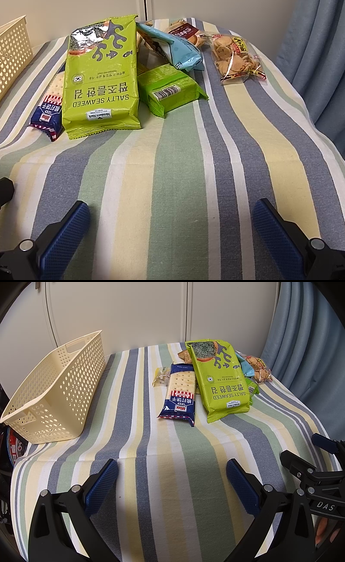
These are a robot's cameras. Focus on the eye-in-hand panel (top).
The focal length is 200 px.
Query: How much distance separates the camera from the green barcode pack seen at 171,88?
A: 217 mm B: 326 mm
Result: A
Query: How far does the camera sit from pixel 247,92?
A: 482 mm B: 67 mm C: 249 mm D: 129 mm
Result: C
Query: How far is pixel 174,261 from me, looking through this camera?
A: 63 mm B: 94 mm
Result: B
